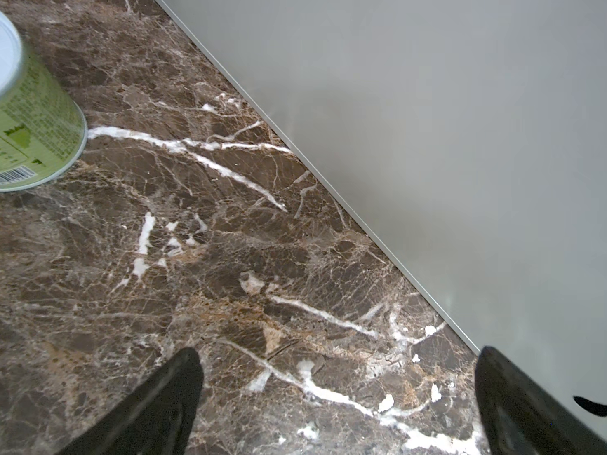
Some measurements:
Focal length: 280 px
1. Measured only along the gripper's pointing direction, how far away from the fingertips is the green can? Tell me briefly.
Something like 8 centimetres.
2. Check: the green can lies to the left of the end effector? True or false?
true
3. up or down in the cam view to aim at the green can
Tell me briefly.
Up.
